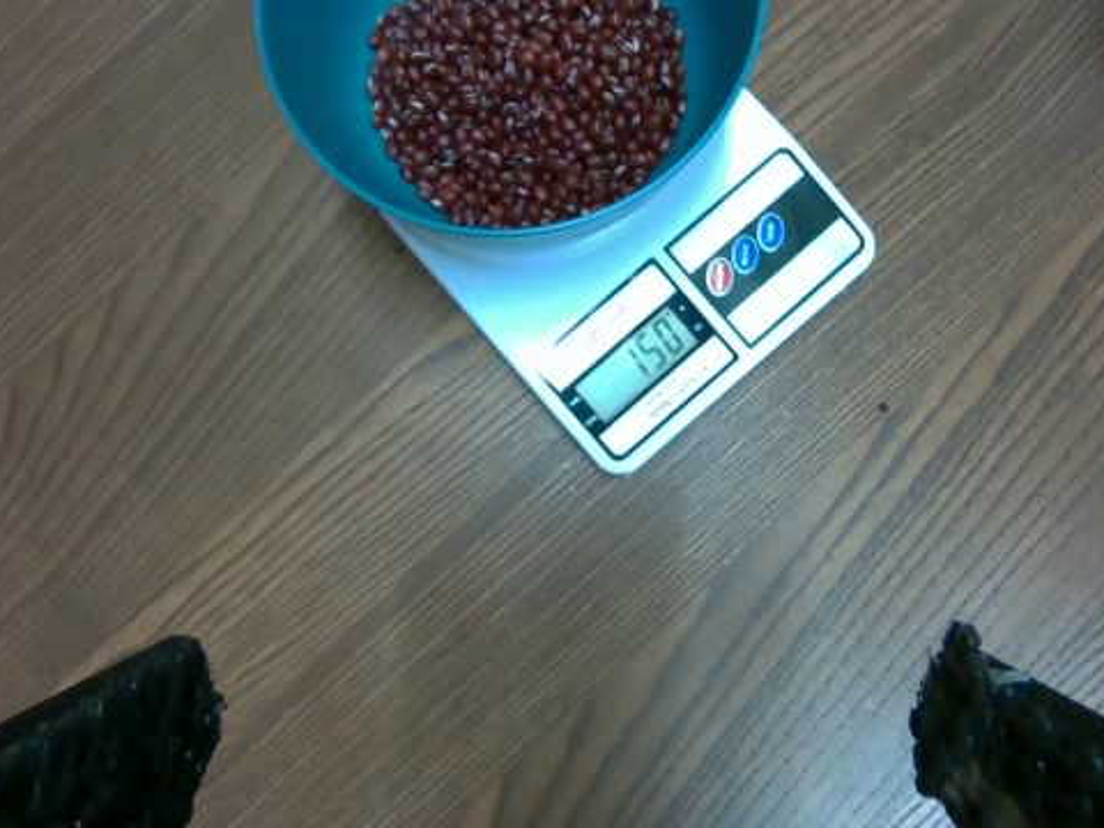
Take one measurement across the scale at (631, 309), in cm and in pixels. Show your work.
True size: about 15.2 cm
Edge pixels: (503, 353), (776, 120)
Size in the image = sqrt((776 - 503)^2 + (353 - 120)^2) = 359 px
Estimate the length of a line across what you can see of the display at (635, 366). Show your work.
True size: about 5.2 cm
Edge pixels: (589, 406), (683, 325)
Size in the image = sqrt((683 - 589)^2 + (406 - 325)^2) = 124 px
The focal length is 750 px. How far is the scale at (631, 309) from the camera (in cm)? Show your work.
Distance = focal length * true size / size in the image = 750 * 15.2 / 359 = 31.8 cm
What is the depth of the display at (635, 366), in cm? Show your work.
Distance = focal length * true size / size in the image = 750 * 5.2 / 124 = 31.5 cm
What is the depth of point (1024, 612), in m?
0.314
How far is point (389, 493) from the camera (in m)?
0.333
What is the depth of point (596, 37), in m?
0.290
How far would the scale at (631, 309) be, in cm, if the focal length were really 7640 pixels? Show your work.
Distance = focal length * true size / size in the image = 7640 * 15.2 / 359 = 323.5 cm
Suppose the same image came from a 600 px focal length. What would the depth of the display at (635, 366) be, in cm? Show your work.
Distance = focal length * true size / size in the image = 600 * 5.2 / 124 = 25.2 cm
